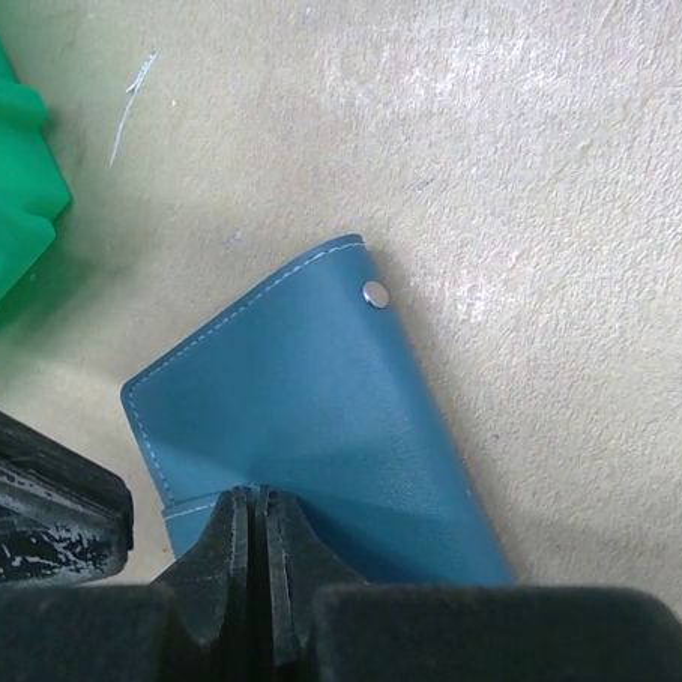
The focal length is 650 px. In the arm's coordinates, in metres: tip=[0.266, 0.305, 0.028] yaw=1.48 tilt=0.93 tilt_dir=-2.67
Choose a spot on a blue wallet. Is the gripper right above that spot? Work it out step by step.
Blue wallet: pixel (283, 404)
Going straight down, the gripper lands at: (279, 479)
Offset right in the image: about 0.001 m
Offset up in the image: about 0.018 m
Image right, in the arm's axes = (cos(yaw), sin(yaw)) = (cos(1.48), sin(1.48)) = (0.091, 0.996)
Image up, in the arm's axes = (-sin(yaw), cos(yaw)) = (-0.996, 0.091)
Move = offset right * image right + offset up * image up = 0.001 * (0.091, 0.996) + 0.018 * (-0.996, 0.091) = (-0.018, 0.003) m
Goal = tip + move = (0.266, 0.305) + (-0.018, 0.003) = (0.248, 0.308) m
Length of the move = sqrt((-0.018)^2 + 0.003^2) = 0.018 m
Lined up (within 0.02 m)? 0.018 < 0.02, so yes
